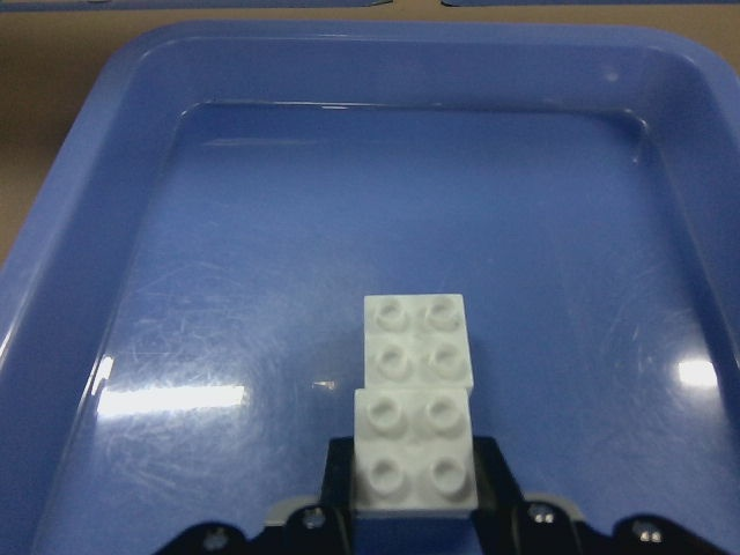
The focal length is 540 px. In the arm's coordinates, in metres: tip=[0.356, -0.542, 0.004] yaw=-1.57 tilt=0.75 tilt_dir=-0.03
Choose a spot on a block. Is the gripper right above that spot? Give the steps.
Block: pixel (417, 347)
Where the gripper would land: (411, 471)
Error right in the image ≈ 0.003 m
Error up in the image ≈ 0.031 m
Image right, in the arm's axes = (cos(yaw), sin(yaw)) = (cos(-1.57), sin(-1.57)) = (0.001, -1.000)
Image up, in the arm's axes = (-sin(yaw), cos(yaw)) = (1.000, 0.001)
Move = error right × image right + error up × image up = 0.003 × (0.001, -1.000) + 0.031 × (1.000, 0.001) = (0.031, -0.003) m
Target = tip + move = (0.356, -0.542) + (0.031, -0.003) = (0.387, -0.545) m
Distance to move = √(0.031² + (-0.003)²) = 0.031 m
Lined up (within 0.02 m)? 0.031 ≥ 0.02, so no
